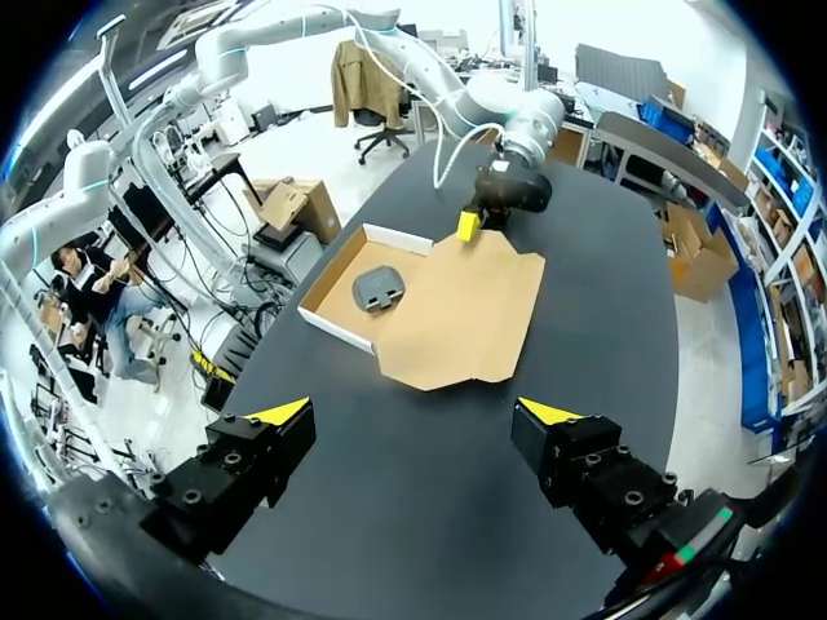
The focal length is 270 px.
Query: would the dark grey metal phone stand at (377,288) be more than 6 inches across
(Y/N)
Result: N
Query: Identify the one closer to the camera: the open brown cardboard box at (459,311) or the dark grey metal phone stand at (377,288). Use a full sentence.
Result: Between the open brown cardboard box at (459,311) and the dark grey metal phone stand at (377,288), the one that comes first in depth is the open brown cardboard box.
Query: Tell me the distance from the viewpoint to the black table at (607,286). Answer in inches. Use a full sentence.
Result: The scene depth at the black table at (607,286) is 15.6 inches.
